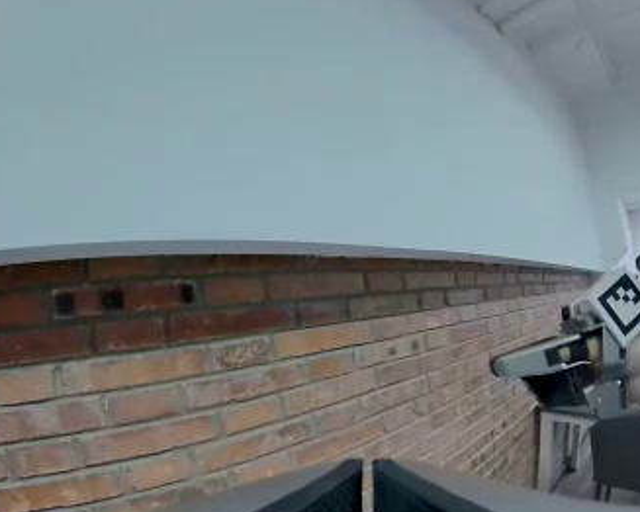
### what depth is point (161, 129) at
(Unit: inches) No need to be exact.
15 in

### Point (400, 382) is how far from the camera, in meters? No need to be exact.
0.68 m

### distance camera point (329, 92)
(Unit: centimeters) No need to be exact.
56 cm

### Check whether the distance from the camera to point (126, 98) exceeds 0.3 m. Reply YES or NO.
YES

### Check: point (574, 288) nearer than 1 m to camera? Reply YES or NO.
NO

